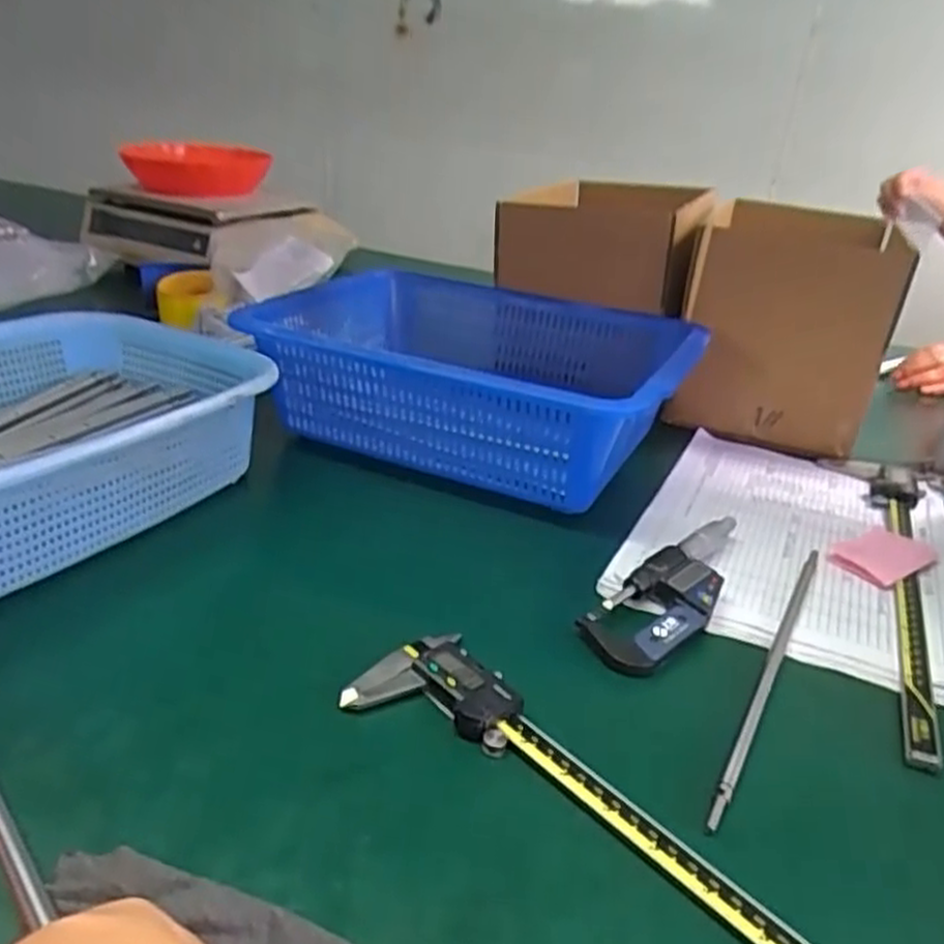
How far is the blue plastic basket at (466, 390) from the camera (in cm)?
70.6
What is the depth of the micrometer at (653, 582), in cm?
51.6
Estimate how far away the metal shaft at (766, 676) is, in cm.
46.6
